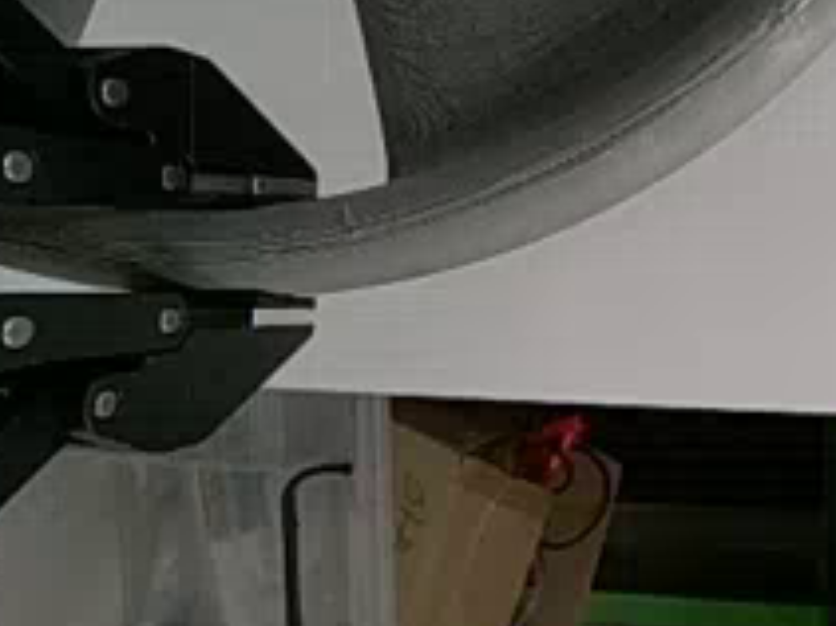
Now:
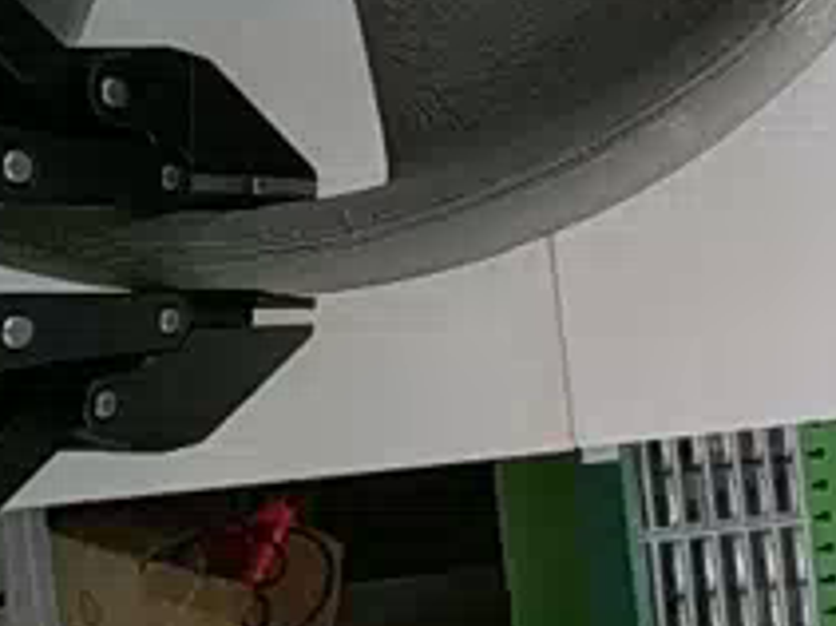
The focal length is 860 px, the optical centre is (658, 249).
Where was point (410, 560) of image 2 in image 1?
[644, 489]
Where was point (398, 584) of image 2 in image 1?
[630, 509]
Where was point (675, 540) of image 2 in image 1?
out of view
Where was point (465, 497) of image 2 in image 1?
[704, 437]
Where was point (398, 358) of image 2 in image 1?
[830, 303]
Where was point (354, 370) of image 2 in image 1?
[784, 309]
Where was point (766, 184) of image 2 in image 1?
out of view
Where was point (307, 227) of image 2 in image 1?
on the gripper
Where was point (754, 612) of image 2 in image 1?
out of view
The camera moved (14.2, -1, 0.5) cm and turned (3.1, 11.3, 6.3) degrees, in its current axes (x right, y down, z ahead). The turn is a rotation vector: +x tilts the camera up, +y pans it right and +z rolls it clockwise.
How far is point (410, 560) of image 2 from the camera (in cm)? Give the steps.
Same point in image 1: (644, 489)
Lens distortion: small
Without the rotation = (644, 489) rotated by (-3.1, -11.3, -6.3) degrees = (501, 555)
Shift in x = 501 − 410 = 91 px
Pixels from centre = 501 − 658 = -157 px
Depth = (focal length × move right − pixels from centre × move ahead) ÷ shift = (860 × 14.2 − (-157) × 0.5) ÷ 91 = (12212 − (-78.5)) ÷ 91 = 12290.5 ÷ 91 = 135.1 cm
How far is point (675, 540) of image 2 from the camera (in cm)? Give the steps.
Same point in image 1: out of view, so can't triangulate
Estimated depth ≈ 116.1 cm
